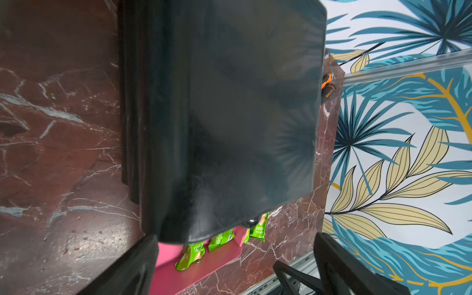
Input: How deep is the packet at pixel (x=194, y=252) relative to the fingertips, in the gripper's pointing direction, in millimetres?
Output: 96mm
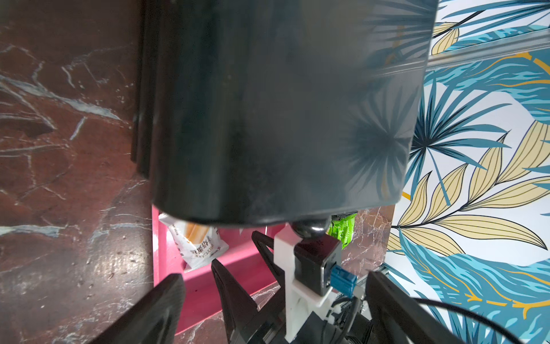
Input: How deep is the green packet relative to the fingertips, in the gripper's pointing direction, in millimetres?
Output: 262mm
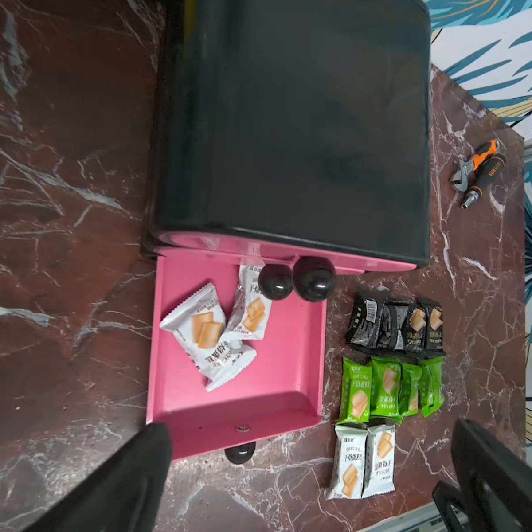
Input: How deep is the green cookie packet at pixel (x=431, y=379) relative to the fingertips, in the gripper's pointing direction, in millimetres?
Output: 273mm
